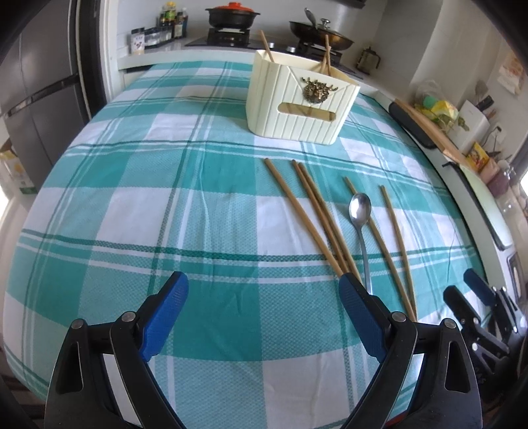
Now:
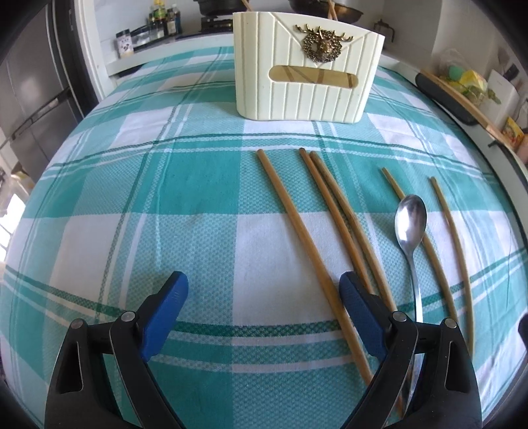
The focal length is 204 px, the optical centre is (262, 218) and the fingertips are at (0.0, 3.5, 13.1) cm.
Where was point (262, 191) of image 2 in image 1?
[270, 184]
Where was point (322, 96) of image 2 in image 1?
[310, 125]
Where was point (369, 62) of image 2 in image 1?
[345, 104]
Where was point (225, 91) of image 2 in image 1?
[236, 109]
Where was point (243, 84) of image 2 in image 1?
[258, 112]
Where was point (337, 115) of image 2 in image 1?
[317, 138]
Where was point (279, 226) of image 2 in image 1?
[280, 203]
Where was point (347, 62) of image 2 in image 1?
[330, 104]
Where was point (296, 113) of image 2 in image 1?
[290, 135]
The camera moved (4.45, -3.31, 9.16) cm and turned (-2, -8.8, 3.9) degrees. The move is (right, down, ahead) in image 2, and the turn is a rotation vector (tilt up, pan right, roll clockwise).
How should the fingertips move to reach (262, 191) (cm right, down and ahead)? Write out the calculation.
In image 1: (270, 184)
Lens distortion: small
With the camera's turn undone = (270, 184) rotated by (2, 8.8, -3.9) degrees = (299, 174)
Disparity in x = 299 - 262 = 37 px
Pixels from centre = 299 - 262 = 37 px
Depth = (focal length * move right - pixels from centre * move ahead) / disparity = (204 * 4.45 - 37 * 9.16) / 37 = (907.8 - 338.92) / 37 = 568.88 / 37 = 15.4 cm
Right of the camera = (x - centre x) * depth / focal length = (262 - 262) * 15.4 / 204 = 0.0 cm
Down from the camera = (y - centre y) * depth / focal length = (191 - 218) * 15.4 / 204 = -2.0 cm
From the fingertips = (right, down, depth) - fingertips = (0.0, -2.0, 15.4) - (0.0, 3.5, 13.1) = (0.0, -5.5, 2.3) cm
Between the fingers? no
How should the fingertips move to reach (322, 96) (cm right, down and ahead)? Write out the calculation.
In image 1: (310, 125)
Lens distortion: too large to triangulate
Estimated depth ~ 18.6 cm
Right of the camera ~ 6.6 cm
Down from the camera ~ -13.2 cm
From the fingertips = (right, down, depth) - fingertips = (6.6, -13.2, 18.6) - (0.0, 3.5, 13.1) = (6.6, -16.7, 5.5) cm
Between the fingers? no
